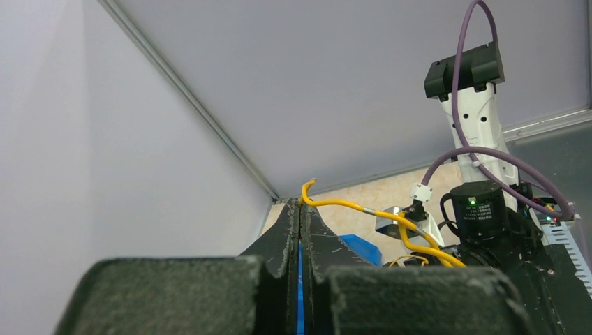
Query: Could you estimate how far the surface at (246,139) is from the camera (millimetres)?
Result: about 1081 mm
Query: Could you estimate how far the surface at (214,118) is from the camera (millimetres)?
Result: about 1049 mm
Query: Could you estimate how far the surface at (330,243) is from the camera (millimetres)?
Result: about 94 mm
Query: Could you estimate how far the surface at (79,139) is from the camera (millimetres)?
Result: about 702 mm
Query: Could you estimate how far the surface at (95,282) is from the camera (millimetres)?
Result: about 34 mm
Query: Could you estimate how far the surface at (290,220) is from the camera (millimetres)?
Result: about 115 mm
